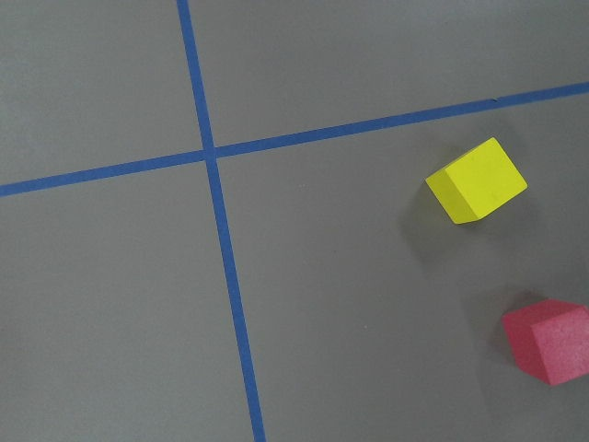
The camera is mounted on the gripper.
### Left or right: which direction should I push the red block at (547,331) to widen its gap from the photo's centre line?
Right

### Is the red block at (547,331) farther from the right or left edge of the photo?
Left

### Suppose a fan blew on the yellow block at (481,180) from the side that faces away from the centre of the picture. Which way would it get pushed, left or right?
Left

